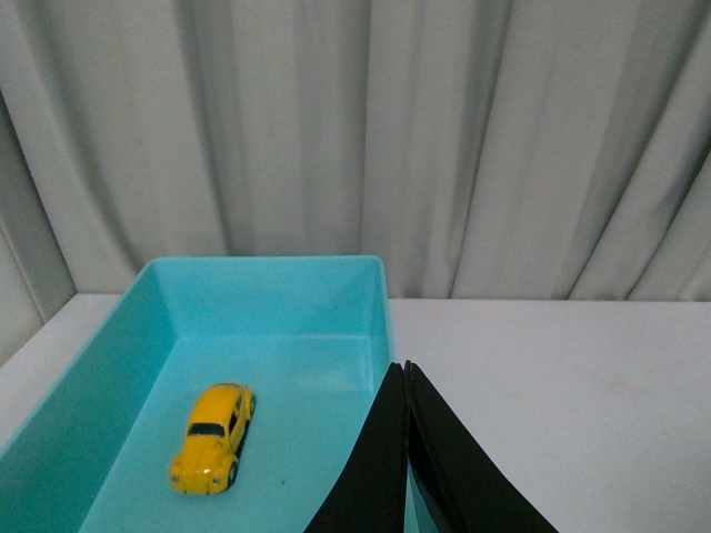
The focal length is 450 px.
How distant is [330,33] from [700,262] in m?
0.51

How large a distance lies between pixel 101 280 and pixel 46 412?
31.3 cm

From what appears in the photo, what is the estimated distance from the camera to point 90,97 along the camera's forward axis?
451 mm

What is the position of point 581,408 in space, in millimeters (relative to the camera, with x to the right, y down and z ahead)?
(226, 135, 440)

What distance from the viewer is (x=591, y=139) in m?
0.45

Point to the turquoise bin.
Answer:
[377, 290]

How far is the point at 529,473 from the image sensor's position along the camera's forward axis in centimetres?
38.0

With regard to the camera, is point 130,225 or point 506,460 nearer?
point 506,460

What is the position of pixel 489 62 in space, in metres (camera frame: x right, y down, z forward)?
(0.133, -0.209, 0.437)

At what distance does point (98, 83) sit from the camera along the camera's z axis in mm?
443

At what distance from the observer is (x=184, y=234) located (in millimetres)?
522

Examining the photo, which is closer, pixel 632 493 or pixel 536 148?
pixel 632 493

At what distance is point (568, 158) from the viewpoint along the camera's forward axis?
0.46 metres

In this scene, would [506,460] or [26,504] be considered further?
[506,460]

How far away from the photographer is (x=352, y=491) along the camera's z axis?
63mm

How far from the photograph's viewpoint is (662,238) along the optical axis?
53.2 centimetres

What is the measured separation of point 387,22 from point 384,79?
48 mm

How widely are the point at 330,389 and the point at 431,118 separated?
292 millimetres
